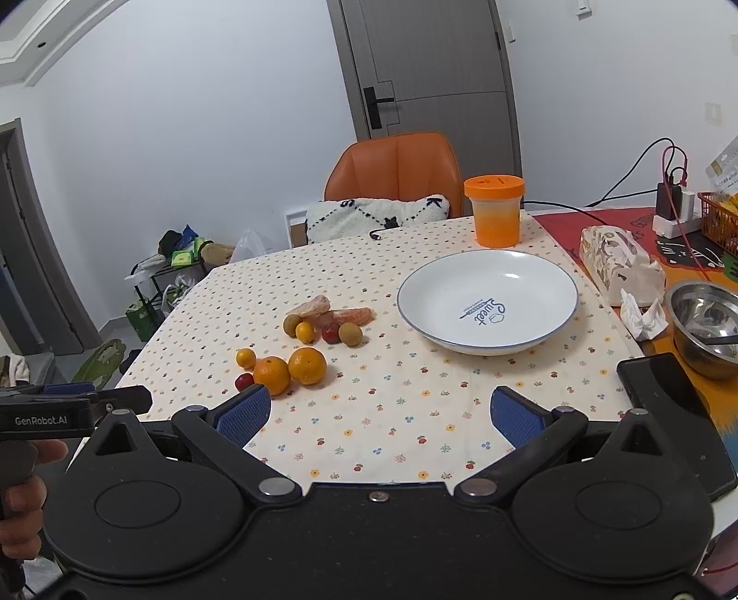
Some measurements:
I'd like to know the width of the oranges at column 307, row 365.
I'd estimate 3.9 cm.
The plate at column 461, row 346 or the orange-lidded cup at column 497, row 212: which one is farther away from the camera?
I think the orange-lidded cup.
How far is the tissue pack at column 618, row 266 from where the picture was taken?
33.3 cm, roughly.
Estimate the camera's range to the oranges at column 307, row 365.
Maybe 34.1 cm.
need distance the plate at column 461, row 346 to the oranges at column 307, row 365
I get 15.4 cm.
